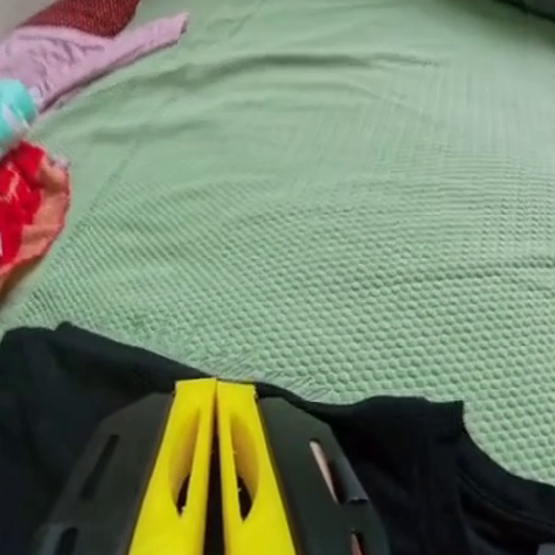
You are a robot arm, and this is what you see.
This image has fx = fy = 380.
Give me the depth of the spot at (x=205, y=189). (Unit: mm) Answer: I'd say 375 millimeters.
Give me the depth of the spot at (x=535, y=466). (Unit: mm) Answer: I'd say 189 millimeters.
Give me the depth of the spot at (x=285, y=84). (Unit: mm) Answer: I'd say 447 millimeters.
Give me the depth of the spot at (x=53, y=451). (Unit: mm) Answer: I'd say 203 millimeters.
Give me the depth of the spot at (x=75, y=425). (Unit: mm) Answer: I'd say 214 millimeters.
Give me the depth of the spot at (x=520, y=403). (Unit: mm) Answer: I'd say 212 millimeters.
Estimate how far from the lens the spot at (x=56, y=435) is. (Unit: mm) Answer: Approximately 210 millimeters.
